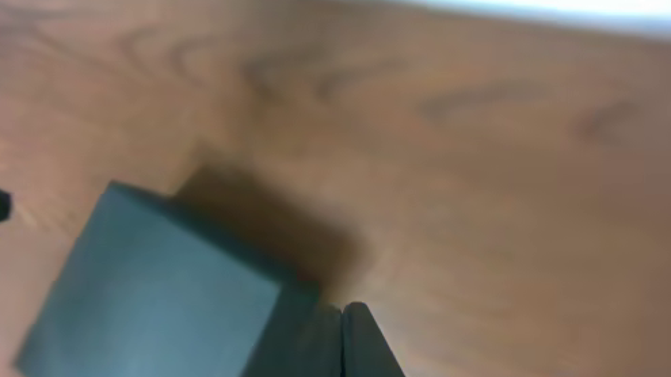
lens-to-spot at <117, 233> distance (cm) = 38.5
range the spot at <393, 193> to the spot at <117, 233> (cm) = 24.7
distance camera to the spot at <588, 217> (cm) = 34.6
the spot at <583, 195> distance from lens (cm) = 35.1
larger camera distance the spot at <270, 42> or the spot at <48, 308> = spot at <270, 42>
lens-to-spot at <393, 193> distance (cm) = 40.1
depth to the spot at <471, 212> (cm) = 37.6
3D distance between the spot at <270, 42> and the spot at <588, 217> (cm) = 35.9
